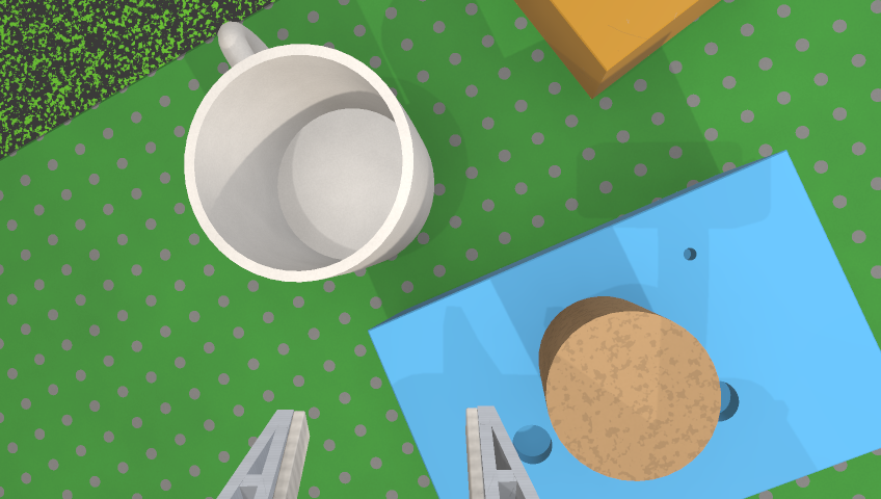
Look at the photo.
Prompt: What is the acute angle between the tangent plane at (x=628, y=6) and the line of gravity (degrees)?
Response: roughly 90°

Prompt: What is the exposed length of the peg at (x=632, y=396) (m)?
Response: roughly 0.05 m

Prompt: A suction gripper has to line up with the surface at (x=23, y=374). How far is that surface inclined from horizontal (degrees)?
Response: roughly 0°

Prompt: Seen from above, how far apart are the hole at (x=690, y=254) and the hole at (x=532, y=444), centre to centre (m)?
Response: roughly 0.08 m

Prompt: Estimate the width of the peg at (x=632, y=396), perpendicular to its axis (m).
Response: roughly 0.04 m

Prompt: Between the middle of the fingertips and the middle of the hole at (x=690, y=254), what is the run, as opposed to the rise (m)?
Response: roughly 0.09 m

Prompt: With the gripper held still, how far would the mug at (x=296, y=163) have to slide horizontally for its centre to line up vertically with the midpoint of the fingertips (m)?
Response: roughly 0.08 m

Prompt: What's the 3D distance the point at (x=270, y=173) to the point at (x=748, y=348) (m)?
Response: roughly 0.20 m

